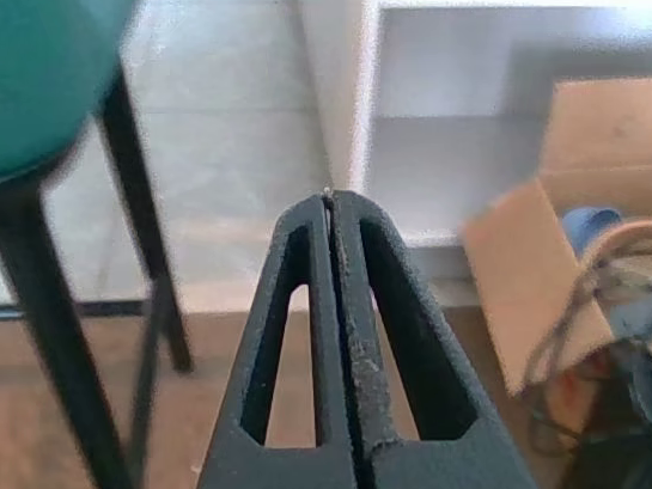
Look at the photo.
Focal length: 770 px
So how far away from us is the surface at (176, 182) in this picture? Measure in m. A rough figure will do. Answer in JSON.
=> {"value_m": 1.37}
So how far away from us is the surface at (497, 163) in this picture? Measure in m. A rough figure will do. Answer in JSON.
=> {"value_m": 1.23}
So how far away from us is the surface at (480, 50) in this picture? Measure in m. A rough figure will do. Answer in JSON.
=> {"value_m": 1.28}
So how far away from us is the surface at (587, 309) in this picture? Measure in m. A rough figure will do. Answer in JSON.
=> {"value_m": 0.81}
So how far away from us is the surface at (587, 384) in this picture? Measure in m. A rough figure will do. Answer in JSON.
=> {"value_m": 0.81}
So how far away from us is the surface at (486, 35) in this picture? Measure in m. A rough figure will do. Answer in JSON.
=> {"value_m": 1.26}
